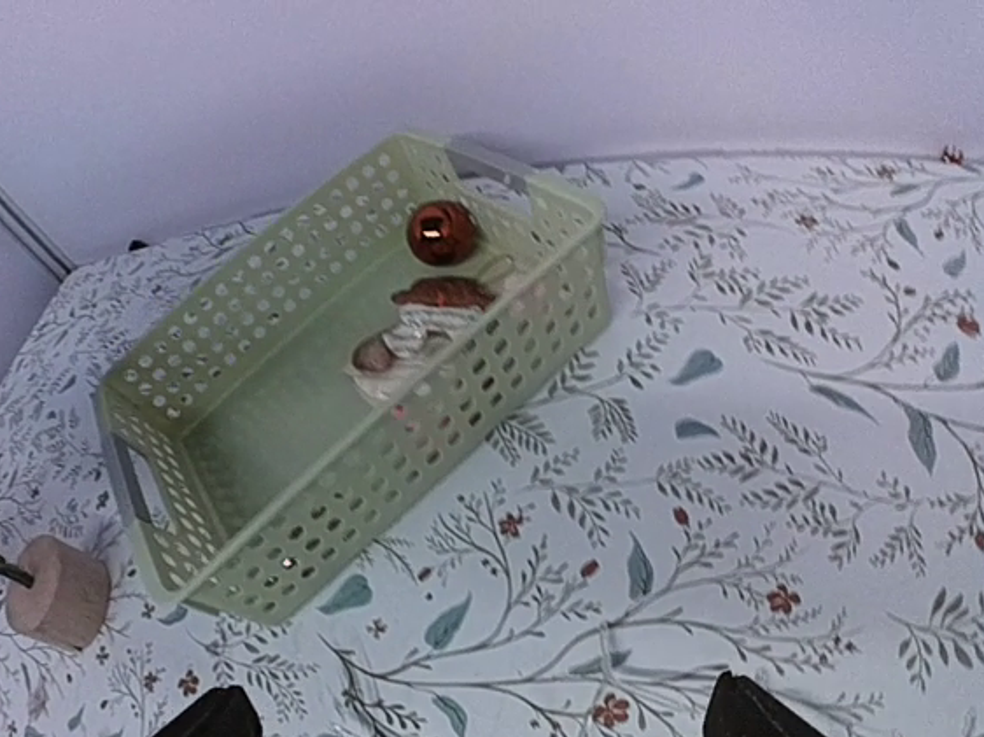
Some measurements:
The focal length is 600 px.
When grasped by the same hand, would the red ball stick out less far from the fingers than the basket at (260,473)?
yes
Which would be harder to squeeze onto a nearly full shelf, the red ball or the basket at (260,473)?
the basket
